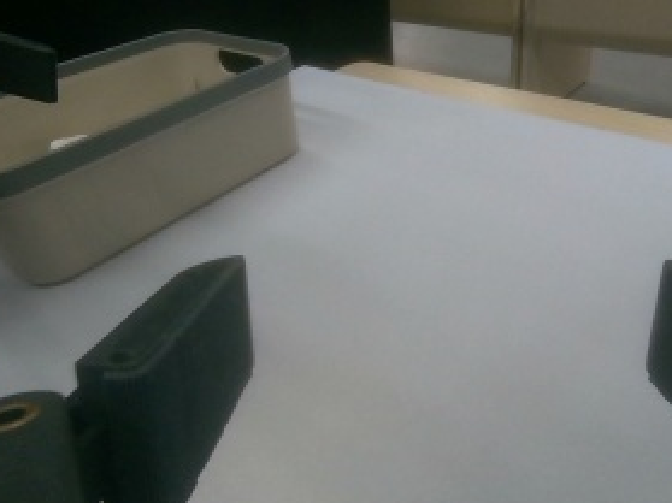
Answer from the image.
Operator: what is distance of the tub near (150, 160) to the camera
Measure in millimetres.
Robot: 386 millimetres
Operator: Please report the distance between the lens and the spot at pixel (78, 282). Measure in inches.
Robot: 15.0 inches
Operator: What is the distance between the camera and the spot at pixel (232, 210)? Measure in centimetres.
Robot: 42.5 centimetres
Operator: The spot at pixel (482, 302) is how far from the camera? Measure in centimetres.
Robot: 29.8 centimetres
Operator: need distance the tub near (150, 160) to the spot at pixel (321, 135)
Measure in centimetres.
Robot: 17.7 centimetres
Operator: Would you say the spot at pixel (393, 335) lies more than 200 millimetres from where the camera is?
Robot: yep
